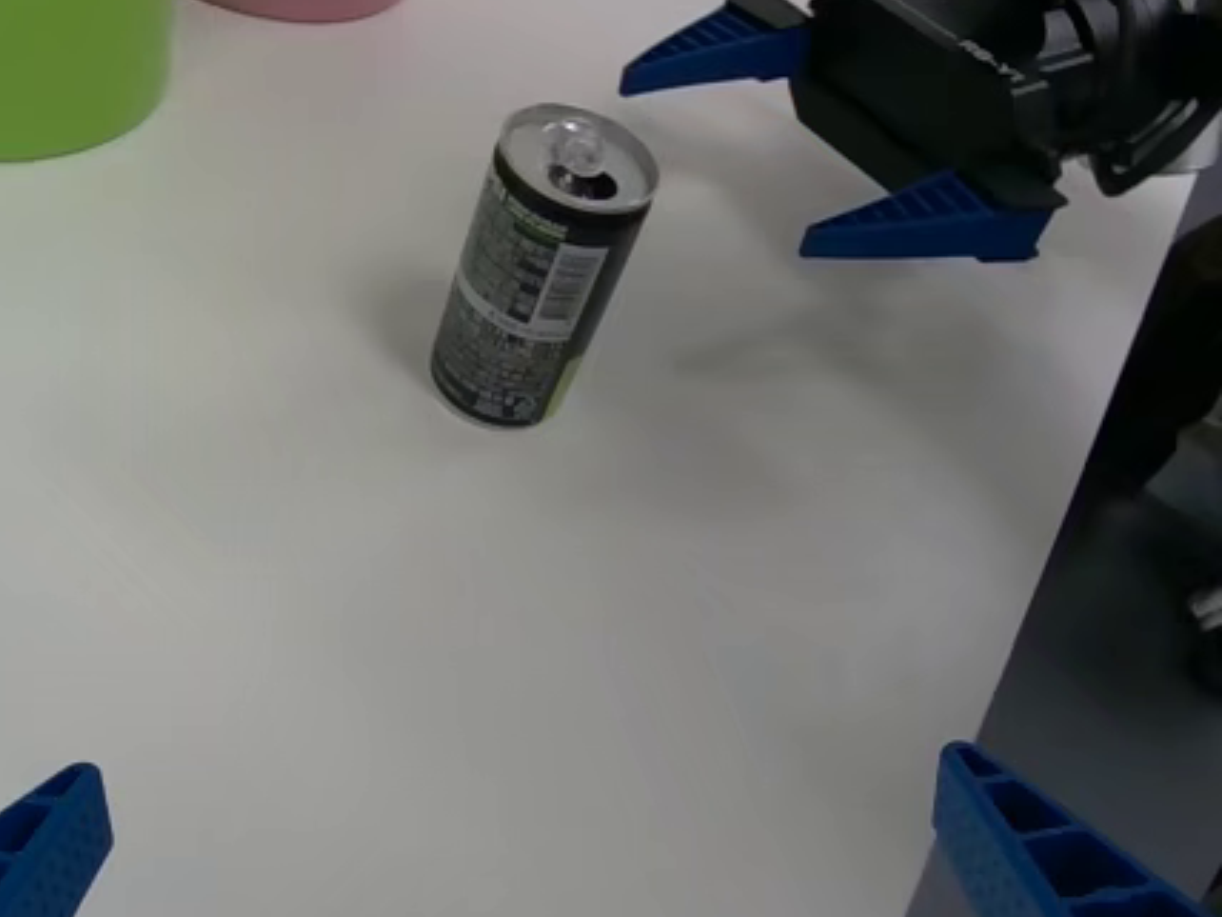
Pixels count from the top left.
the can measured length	11.2 centimeters.
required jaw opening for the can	5.1 centimeters.
